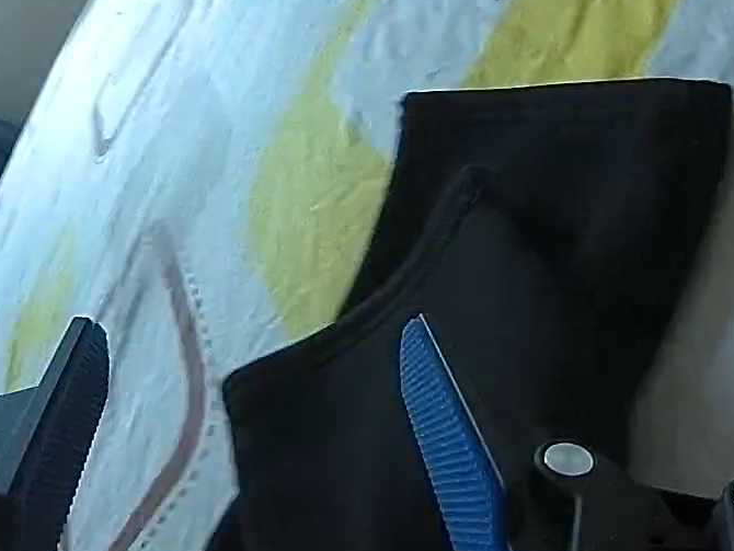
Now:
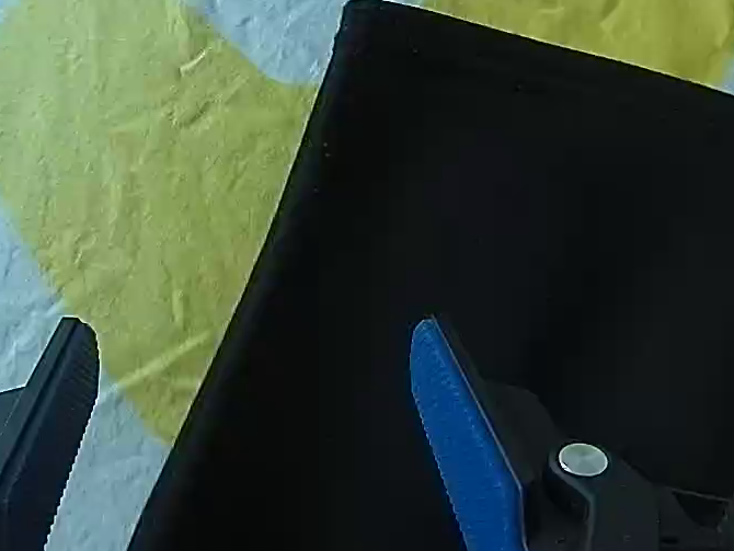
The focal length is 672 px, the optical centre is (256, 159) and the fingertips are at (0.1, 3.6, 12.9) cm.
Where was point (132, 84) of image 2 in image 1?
[321, 179]
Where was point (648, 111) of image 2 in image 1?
[568, 115]
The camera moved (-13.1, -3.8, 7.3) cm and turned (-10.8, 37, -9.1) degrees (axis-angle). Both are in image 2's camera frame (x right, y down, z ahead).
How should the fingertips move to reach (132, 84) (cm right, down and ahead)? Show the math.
Match in image 1: (321, 179)
Lens distortion: small
Corrected for the turn = (321, 179) rotated by (10.8, -37, 9.1) degrees = (-150, 11)
Disparity in x = -150 - 132 = -282 px
Pixels from centre = -150 - 256 = -406 px
Depth = (focal length * move right - pixels from centre * move ahead) / disparity = (672 * (-13.1) - (-406) * 7.3) / (-282) = (-8803.2 - (-2963.8)) / (-282) = -5839.4 / (-282) = 20.7 cm
Right of the camera = (x - centre x) * depth / focal length = (132 - 256) * 20.7 / 672 = -3.8 cm
Down from the camera = (y - centre y) * depth / focal length = (84 - 159) * 20.7 / 672 = -2.3 cm
From the fingertips = (right, down, depth) - fingertips = (-3.8, -2.3, 20.7) - (0.1, 3.6, 12.9) = (-3.9, -5.9, 7.8) cm
Between the fingers? no
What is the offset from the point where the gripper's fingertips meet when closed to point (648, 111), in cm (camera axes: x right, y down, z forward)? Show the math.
Match in image 1: (568, 115)
Lens distortion: noticeable, but triangulation still works here
Corrected for the turn = (568, 115) rotated by (10.8, -37, 9.1) degrees = (128, 3)
Disparity in x = 128 - 648 = -520 px
Pixels from centre = 128 - 256 = -128 px
Depth = (focal length * move right - pixels from centre * move ahead) / disparity = (672 * (-13.1) - (-128) * 7.3) / (-520) = (-8803.2 - (-934.4)) / (-520) = -7868.8 / (-520) = 15.1 cm
Right of the camera ≈ 10.0 cm
Down from the camera ≈ -1.2 cm
From the fingertips = (right, down, depth) - fingertips = (10.0, -1.2, 15.1) - (0.1, 3.6, 12.9) = (9.9, -4.8, 2.2) cm
Between the fingers? no
